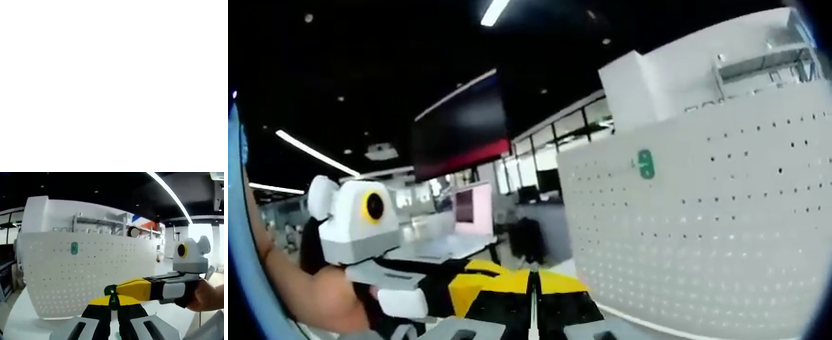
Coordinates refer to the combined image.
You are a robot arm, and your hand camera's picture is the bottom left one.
The camera's distance to point x=89, y=260 comes out to 33.4 centimetres.
Of the upright white perforated panel at x=90, y=272 and point x=39, y=228, the one nearer the lens is the upright white perforated panel at x=90, y=272.
Between point x=64, y=203 and point x=131, y=249, the nearer to the camera turns out to be point x=131, y=249.
Looking at point x=61, y=211 and point x=149, y=273, what sits nearer the lens is point x=149, y=273.
The real-world distance between point x=149, y=273 and the upright white perforated panel at x=90, y=272 is approximately 38.0 centimetres.
The camera's distance to point x=112, y=254 comes out to 38.1 centimetres.
